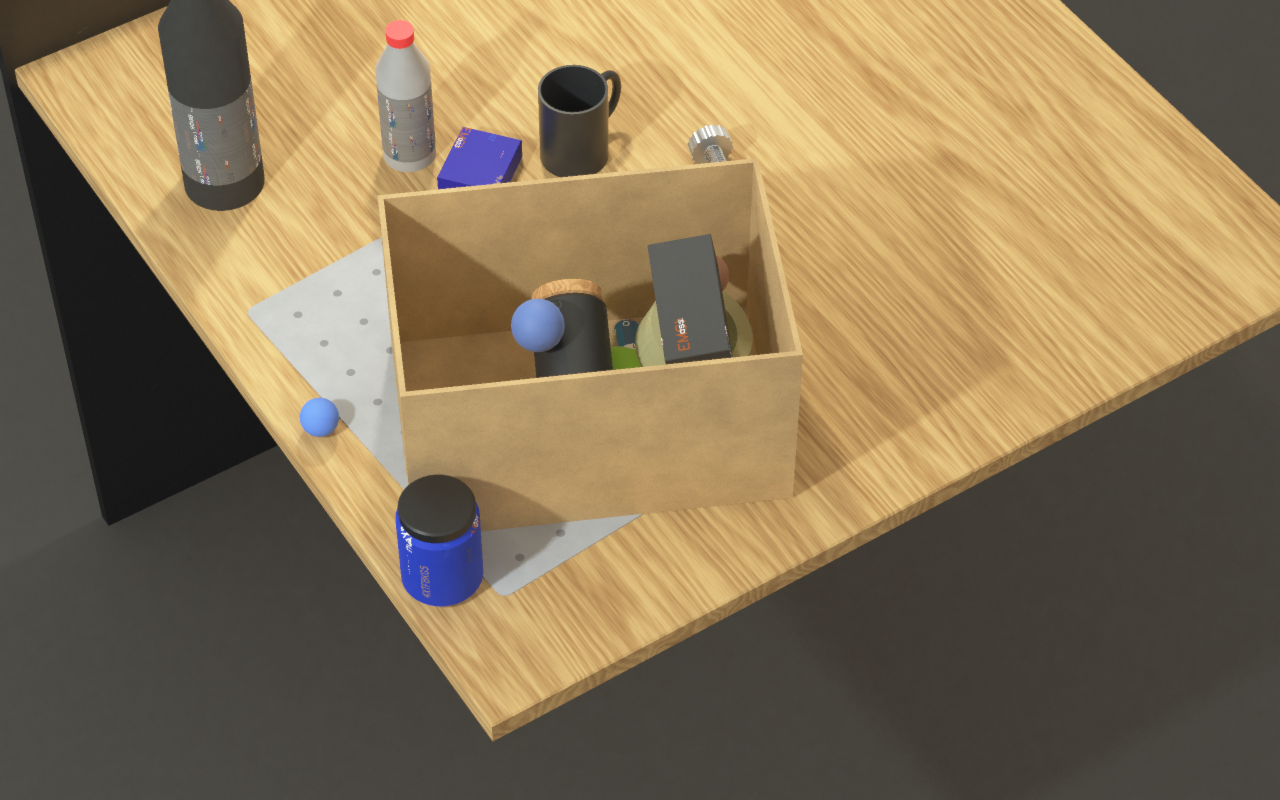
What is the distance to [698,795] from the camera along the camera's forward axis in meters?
3.71

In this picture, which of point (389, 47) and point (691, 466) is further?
point (389, 47)

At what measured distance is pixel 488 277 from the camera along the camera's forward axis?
3.01 m

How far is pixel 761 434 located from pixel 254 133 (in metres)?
0.68

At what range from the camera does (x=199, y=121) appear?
3087 millimetres

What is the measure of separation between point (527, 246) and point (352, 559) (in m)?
1.07

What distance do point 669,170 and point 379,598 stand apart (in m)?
1.16

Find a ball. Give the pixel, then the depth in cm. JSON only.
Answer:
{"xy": [319, 417], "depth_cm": 296.3}

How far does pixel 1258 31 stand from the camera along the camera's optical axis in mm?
4606

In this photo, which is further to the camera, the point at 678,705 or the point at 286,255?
the point at 678,705

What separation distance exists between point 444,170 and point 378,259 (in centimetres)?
12.9

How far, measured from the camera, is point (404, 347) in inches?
120.57

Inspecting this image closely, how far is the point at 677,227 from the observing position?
299.1 centimetres

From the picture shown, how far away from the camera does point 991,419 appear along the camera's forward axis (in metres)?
3.01

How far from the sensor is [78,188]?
3.52 metres

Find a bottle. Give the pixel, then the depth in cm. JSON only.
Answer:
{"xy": [405, 101], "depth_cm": 314.6}

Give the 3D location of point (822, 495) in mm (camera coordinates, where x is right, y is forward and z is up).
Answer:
(183, 2946, -96)

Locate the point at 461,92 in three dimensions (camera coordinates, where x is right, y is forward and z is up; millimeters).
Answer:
(-201, 3309, 346)

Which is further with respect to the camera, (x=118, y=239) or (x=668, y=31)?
(x=118, y=239)
